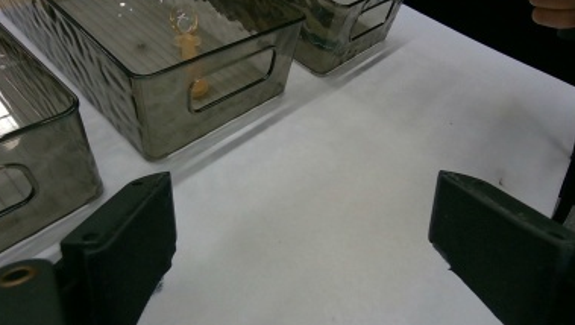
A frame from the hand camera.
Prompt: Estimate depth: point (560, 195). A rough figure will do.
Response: 313 millimetres

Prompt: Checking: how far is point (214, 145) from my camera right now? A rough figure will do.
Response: 260 millimetres

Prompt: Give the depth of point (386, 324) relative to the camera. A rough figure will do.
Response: 197 millimetres

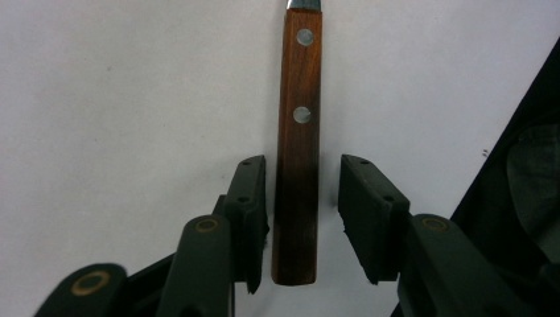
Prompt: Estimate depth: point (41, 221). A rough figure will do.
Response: 103 millimetres

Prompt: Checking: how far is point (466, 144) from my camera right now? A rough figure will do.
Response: 117 millimetres

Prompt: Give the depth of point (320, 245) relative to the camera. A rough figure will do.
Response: 113 millimetres

